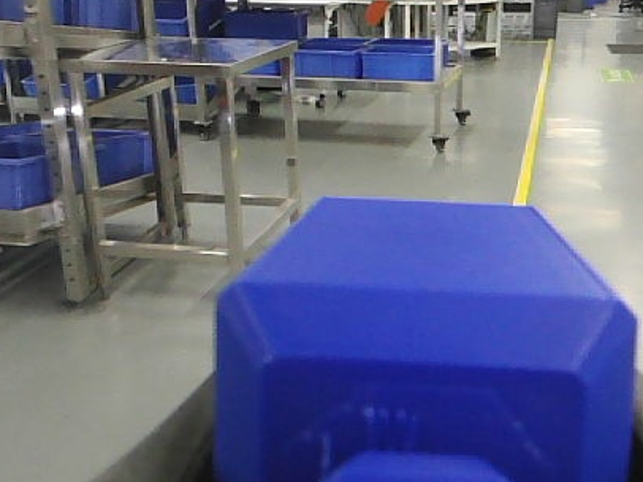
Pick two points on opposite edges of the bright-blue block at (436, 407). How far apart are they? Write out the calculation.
Actual size ~ 4.6 cm
Endpoints: (216, 405), (633, 410)
Size in the image = sqrt((633 - 216)**2 + (410 - 405)**2) = 417 px
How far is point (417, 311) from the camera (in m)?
0.083
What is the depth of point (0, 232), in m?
2.310
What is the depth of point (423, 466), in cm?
7.3
